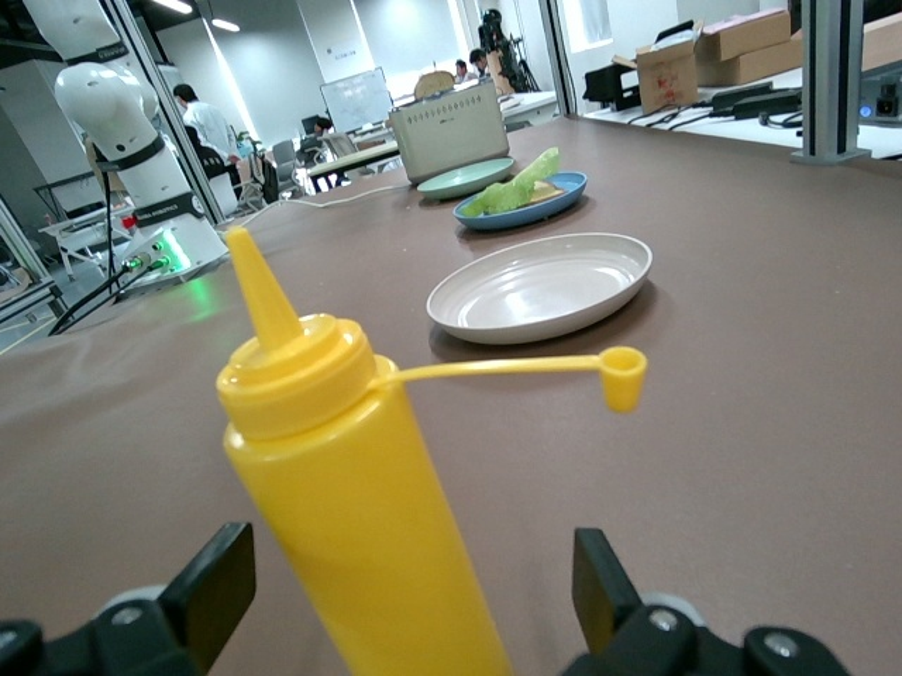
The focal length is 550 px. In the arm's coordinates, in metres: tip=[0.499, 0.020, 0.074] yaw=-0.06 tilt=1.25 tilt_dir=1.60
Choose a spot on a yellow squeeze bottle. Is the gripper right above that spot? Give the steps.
Yellow squeeze bottle: pixel (327, 451)
Going straight down, the gripper lands at: (418, 538)
Gap right in the image: about -0.003 m
Gap up in the image: about -0.024 m (measured parallel to the ground, though from here the point appears above the landing spot)
Image right, in the arm's axes = (cos(yaw), sin(yaw)) = (cos(-0.06), sin(-0.06)) = (0.998, -0.060)
Image up, in the arm's axes = (-sin(yaw), cos(yaw)) = (0.060, 0.998)
Move = gap right * image right + gap up * image up = -0.003 * (0.998, -0.060) + (-0.024) * (0.060, 0.998) = (-0.004, -0.024) m
Target = tip + move = (0.499, 0.020) + (-0.004, -0.024) = (0.495, -0.004) m
Distance to move = sqrt((-0.004)^2 + (-0.024)^2) = 0.024 m
Lined up (within 0.02 m)? 0.024 >= 0.02, so no
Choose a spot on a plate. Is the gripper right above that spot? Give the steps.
Plate: pixel (540, 289)
Going straight down, the gripper lands at: (418, 538)
Gap right in the image: about 0.077 m
Gap up in the image: about 0.352 m
Image right, in the arm's axes = (cos(yaw), sin(yaw)) = (cos(-0.06), sin(-0.06)) = (0.998, -0.060)
Image up, in the arm's axes = (-sin(yaw), cos(yaw)) = (0.060, 0.998)
Move = gap right * image right + gap up * image up = 0.077 * (0.998, -0.060) + 0.352 * (0.060, 0.998) = (0.098, 0.347) m
Target = tip + move = (0.499, 0.020) + (0.098, 0.347) = (0.597, 0.367) m
Distance to move = sqrt(0.098^2 + 0.347^2) = 0.361 m
Lined up (within 0.02 m)? 0.361 >= 0.02, so no
